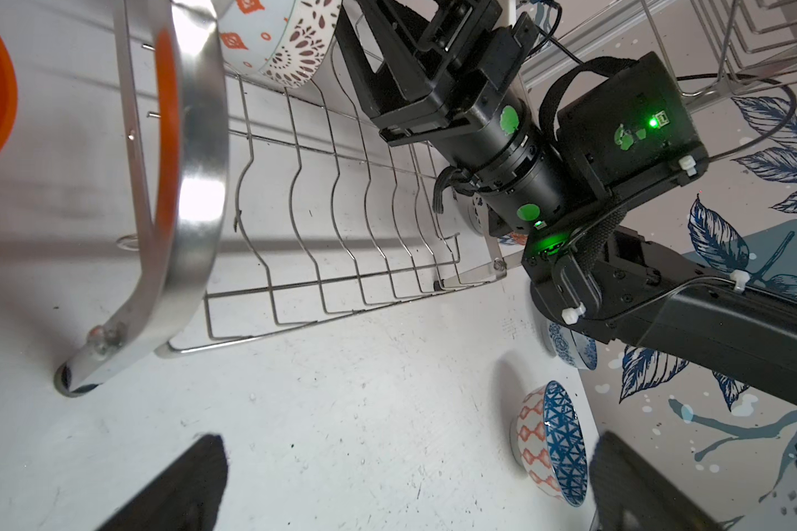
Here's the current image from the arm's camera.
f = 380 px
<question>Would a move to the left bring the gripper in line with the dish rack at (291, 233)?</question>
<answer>Yes</answer>
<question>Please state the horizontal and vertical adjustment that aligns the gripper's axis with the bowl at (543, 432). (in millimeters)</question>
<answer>145 to the right, then 256 down</answer>
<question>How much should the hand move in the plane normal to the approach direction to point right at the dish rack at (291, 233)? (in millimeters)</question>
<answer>83 to the left, then 38 down</answer>
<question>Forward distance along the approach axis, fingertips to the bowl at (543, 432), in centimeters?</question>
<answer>19.9</answer>
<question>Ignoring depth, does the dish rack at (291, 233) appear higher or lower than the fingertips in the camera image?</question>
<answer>Higher</answer>
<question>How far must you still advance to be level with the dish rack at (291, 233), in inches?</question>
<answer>7.6</answer>
